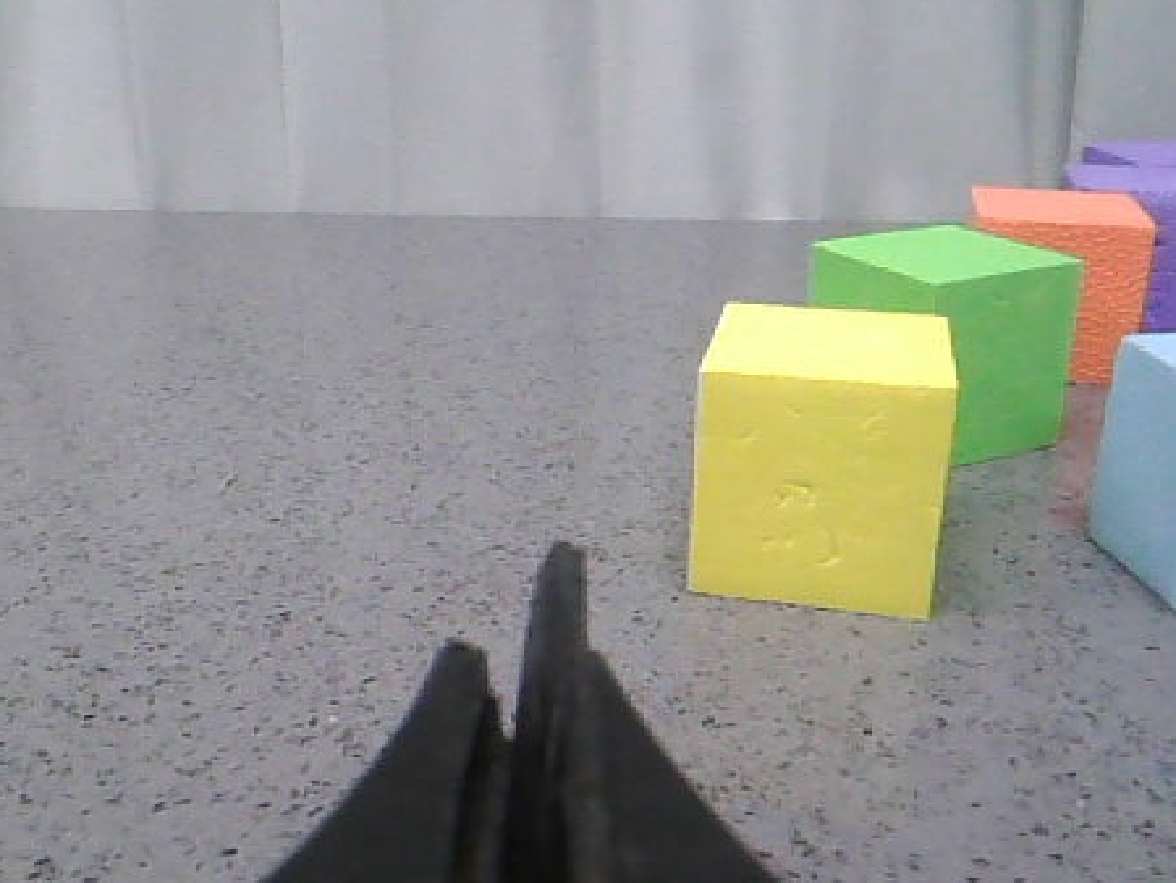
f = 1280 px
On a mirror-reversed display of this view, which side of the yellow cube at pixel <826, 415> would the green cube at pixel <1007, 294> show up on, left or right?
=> left
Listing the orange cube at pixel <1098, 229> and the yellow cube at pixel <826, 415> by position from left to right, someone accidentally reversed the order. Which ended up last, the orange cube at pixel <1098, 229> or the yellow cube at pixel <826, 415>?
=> the yellow cube
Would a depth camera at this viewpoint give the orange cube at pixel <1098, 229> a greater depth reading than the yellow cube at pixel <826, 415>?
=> yes
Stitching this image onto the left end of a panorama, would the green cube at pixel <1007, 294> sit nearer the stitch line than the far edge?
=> yes
